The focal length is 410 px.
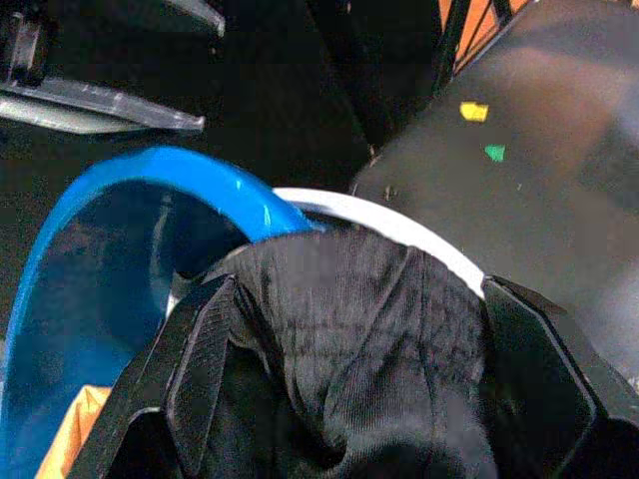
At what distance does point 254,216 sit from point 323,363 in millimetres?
92

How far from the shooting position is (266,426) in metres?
0.100

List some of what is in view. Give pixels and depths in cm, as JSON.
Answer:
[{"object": "dark clothes", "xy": [348, 338], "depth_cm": 9.1}]

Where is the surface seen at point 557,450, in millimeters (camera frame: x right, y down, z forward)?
(42, 39, 72)

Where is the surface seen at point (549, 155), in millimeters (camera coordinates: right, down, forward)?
(215, -72, 379)

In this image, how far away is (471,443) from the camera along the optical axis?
0.262 feet

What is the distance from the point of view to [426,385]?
0.085m

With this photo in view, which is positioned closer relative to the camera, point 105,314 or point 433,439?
point 433,439

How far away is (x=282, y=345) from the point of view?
9.9 centimetres

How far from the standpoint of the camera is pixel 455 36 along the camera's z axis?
43.7 centimetres

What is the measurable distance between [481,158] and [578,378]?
36.7 centimetres

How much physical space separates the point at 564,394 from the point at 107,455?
7.7cm

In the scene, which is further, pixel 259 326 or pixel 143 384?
pixel 259 326

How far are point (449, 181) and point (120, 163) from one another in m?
0.311

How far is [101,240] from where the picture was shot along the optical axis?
0.830 feet

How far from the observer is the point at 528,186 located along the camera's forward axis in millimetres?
376

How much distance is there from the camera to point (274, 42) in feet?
1.322
